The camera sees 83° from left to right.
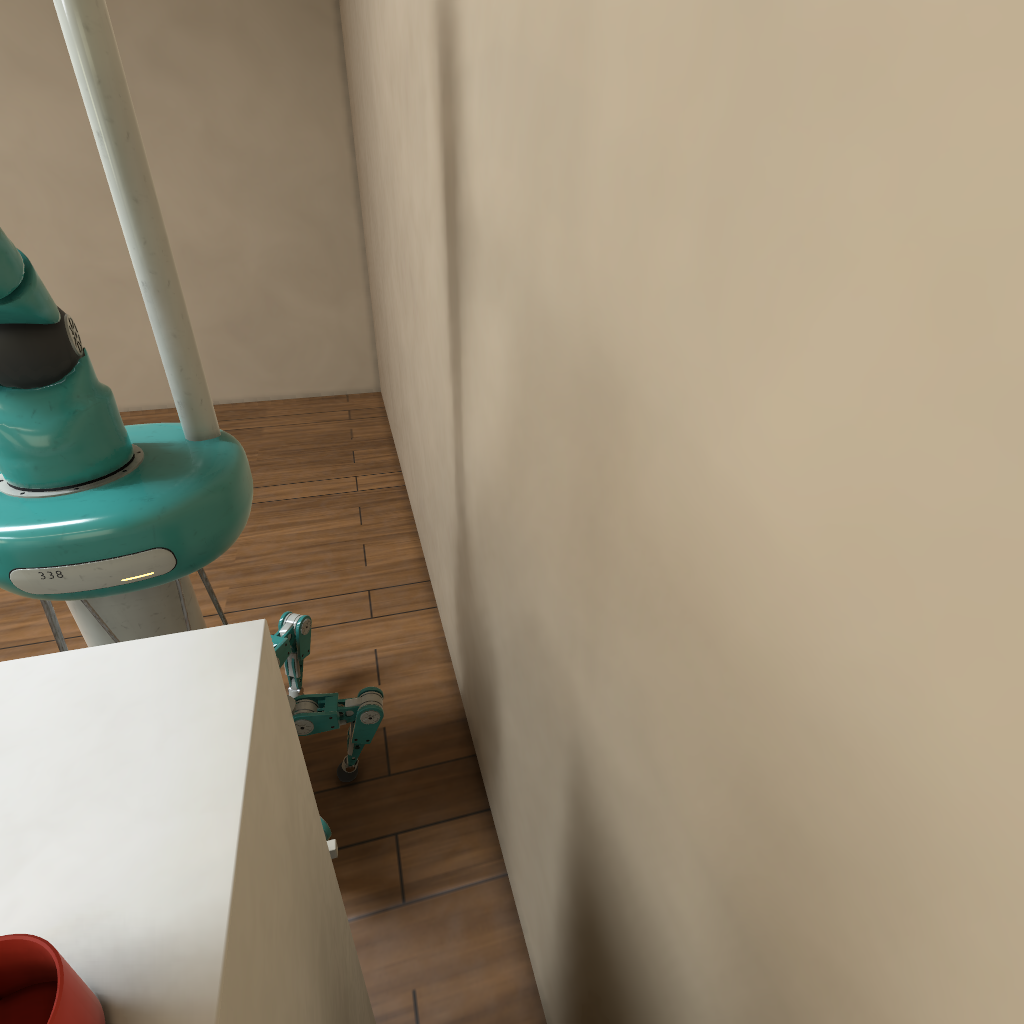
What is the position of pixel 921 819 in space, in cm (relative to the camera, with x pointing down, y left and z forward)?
(10.9, -14.5, 20.4)

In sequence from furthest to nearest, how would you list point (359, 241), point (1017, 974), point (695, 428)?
1. point (359, 241)
2. point (695, 428)
3. point (1017, 974)

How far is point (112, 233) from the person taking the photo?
280.6 centimetres

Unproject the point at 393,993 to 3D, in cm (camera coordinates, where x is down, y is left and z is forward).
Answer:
(82.2, 20.2, 98.3)

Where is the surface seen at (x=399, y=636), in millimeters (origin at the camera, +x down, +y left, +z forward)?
(373, 337, 1724)

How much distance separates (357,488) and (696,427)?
91.57 inches

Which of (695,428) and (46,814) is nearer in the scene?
(695,428)

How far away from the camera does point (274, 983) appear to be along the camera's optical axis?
0.363 meters

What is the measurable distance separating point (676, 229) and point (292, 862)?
0.530m

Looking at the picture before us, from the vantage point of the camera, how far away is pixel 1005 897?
17.9 cm

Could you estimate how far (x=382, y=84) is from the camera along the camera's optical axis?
1.449m

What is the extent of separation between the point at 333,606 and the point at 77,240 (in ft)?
7.931

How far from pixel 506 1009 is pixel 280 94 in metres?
3.480

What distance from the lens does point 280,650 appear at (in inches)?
52.55

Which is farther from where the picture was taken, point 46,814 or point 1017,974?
point 46,814

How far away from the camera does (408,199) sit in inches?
49.81

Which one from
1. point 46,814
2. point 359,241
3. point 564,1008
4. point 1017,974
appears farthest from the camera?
point 359,241

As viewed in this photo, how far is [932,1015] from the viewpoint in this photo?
21.1cm

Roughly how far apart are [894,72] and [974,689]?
0.194 m

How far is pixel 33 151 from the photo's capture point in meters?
2.582

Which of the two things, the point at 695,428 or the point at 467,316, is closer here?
the point at 695,428

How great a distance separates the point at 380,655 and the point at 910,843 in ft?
5.135

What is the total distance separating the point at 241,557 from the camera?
6.743ft
